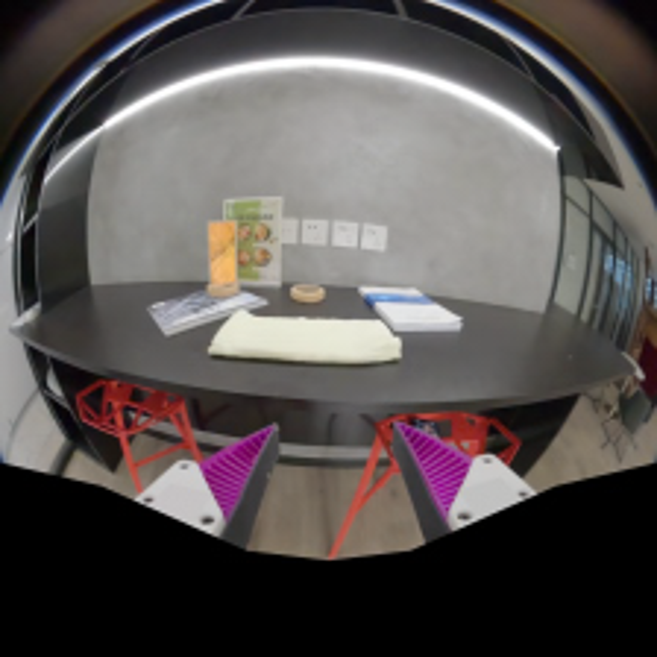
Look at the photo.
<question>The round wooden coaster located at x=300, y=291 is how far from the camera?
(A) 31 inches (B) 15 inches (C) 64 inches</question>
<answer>A</answer>
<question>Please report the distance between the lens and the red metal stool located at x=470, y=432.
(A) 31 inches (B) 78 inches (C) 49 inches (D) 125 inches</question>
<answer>A</answer>
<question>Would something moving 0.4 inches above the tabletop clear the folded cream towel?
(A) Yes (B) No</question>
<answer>B</answer>
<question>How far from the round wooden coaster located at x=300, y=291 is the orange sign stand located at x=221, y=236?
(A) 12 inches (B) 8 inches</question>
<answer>A</answer>
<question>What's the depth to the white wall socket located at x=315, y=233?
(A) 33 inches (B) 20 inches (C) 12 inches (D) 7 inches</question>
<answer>A</answer>
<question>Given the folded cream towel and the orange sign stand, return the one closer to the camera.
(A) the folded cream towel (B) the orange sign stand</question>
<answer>A</answer>
